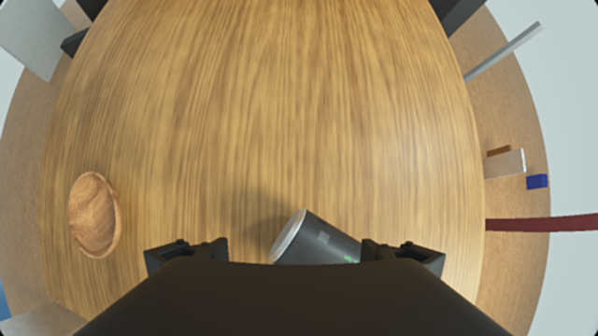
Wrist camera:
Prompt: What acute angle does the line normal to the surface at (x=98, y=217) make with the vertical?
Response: 0 deg

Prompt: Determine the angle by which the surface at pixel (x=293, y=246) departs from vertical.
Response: 84 deg

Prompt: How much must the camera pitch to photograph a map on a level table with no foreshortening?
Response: 12 deg

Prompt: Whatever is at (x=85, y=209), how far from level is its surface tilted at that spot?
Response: 34 deg

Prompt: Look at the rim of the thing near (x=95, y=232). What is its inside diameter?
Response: 4 in

